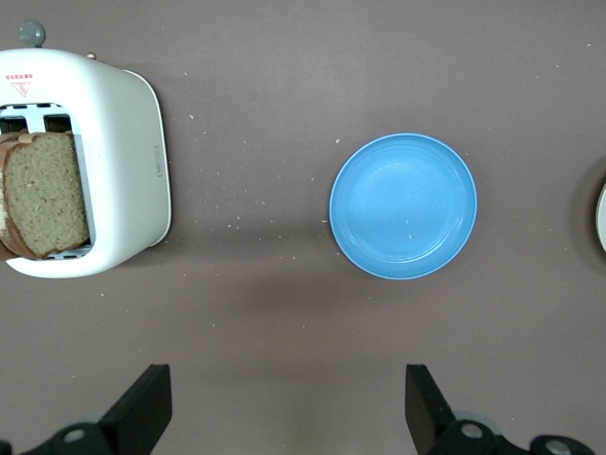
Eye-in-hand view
1. If the camera image were mistakenly flipped horizontally, would the toaster seen at (40,89) appear to the right or left of the gripper?
A: left
B: right
B: right
2. If you ran np.flipud on the photo, which side would the blue plate seen at (404,201) appear on, right or left?
A: left
B: right
B: right
